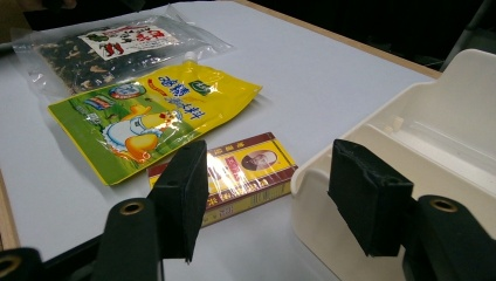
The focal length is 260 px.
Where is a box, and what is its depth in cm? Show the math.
Position in the image: (252, 166)
Endpoints: (229, 144), (253, 206)
Size in the image = sqrt((253 - 229)**2 + (206 - 144)**2) = 66 px
Physical size ~ 6.1 cm
Depth = focal length * physical size / size in the image = 260 * 6.1 / 66 = 24.0 cm
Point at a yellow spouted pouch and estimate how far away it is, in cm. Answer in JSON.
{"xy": [128, 121], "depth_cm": 26.4}
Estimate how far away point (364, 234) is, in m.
0.076
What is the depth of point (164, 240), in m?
0.073
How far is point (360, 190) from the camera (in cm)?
7.7
